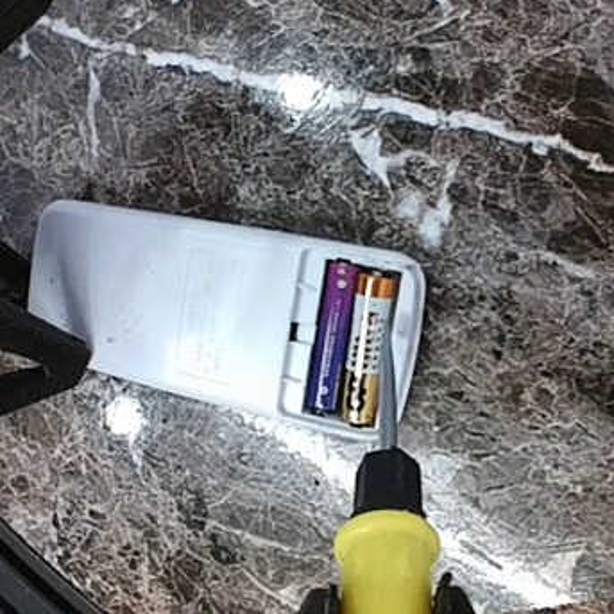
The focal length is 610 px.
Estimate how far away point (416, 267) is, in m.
0.169
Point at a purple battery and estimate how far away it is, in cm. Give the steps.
Position in the image: (339, 292)
Endpoints: (319, 414), (344, 263)
Size in pixels = √((344 − 319)² + (414 − 263)²) = 153 px
Real size ≈ 4.4 cm
Depth = focal length × real size / size in pixels = 610 × 4.4 / 153 = 17.5 cm
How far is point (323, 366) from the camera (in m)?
0.172
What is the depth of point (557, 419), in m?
0.177
